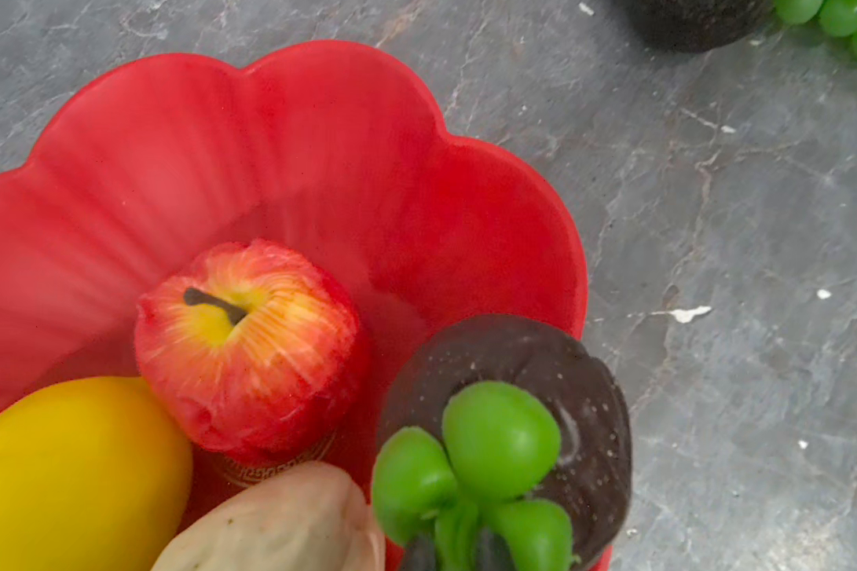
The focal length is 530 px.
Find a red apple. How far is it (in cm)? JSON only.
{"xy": [250, 342], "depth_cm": 15.3}
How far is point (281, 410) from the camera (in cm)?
15.8
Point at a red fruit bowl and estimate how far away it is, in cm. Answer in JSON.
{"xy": [302, 148], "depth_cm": 22.3}
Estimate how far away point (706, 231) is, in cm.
22.8
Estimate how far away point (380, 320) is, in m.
0.22
